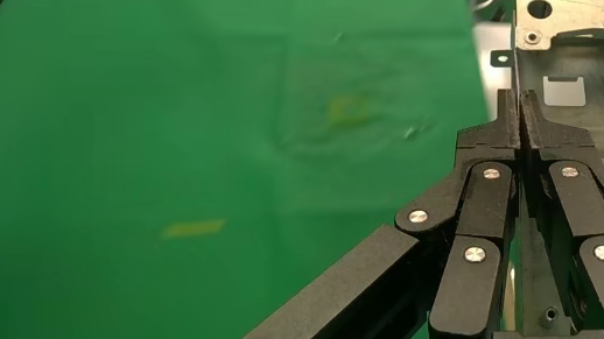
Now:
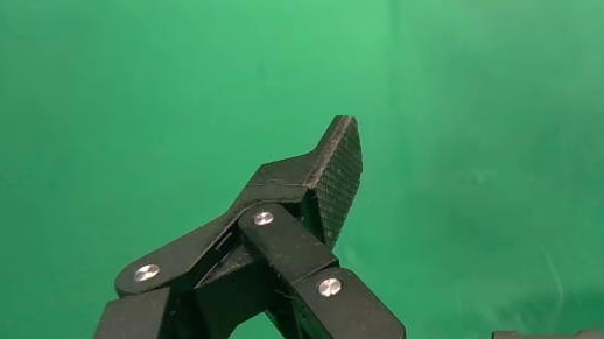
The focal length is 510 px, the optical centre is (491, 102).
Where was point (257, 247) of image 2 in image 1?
on the gripper
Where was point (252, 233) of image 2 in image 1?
on the gripper
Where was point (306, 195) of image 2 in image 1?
on the gripper
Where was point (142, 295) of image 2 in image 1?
on the gripper
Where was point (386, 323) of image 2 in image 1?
on the gripper
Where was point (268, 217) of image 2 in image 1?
on the gripper
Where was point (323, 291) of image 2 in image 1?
on the gripper
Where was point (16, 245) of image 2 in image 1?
out of view
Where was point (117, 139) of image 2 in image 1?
out of view
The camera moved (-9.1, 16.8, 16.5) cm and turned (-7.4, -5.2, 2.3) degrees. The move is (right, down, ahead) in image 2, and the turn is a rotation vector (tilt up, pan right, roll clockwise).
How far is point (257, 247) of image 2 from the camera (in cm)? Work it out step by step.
Same point in image 1: it moves with the camera, so can't triangulate
Estimated depth ≈ 9.3 cm
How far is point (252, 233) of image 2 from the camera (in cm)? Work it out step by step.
Same point in image 1: it moves with the camera, so can't triangulate
Estimated depth ≈ 9.6 cm
